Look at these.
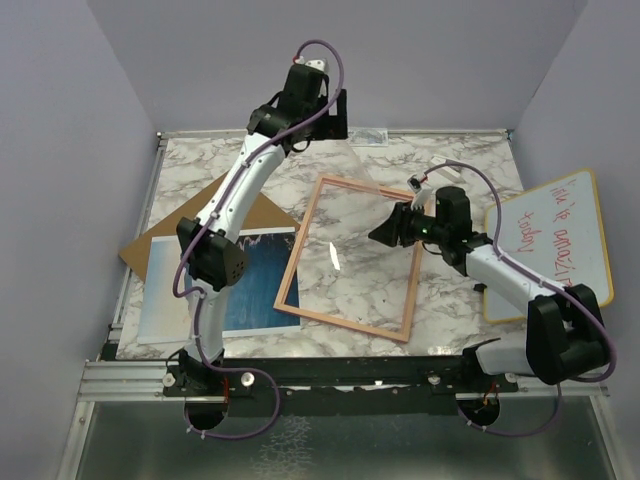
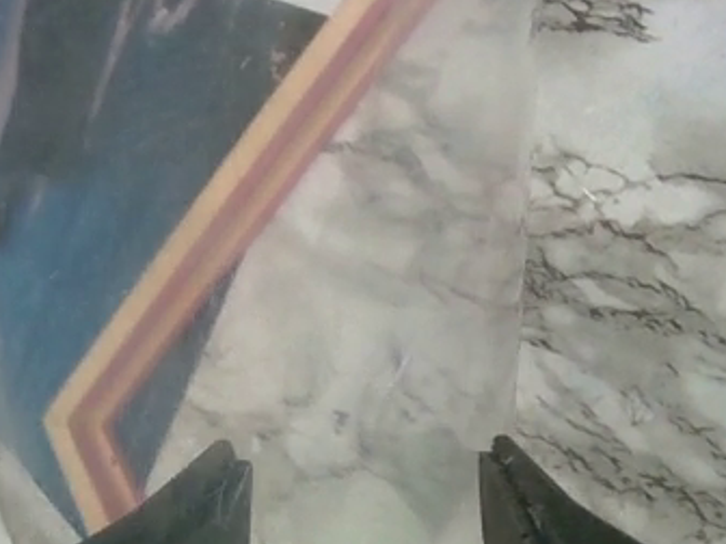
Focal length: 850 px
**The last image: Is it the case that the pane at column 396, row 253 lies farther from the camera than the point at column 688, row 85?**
Yes

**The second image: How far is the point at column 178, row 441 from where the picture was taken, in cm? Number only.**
36.9

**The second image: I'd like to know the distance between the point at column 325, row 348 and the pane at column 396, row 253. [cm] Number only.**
4.7

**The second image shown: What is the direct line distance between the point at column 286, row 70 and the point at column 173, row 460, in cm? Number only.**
17.5

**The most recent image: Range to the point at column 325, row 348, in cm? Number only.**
32.8

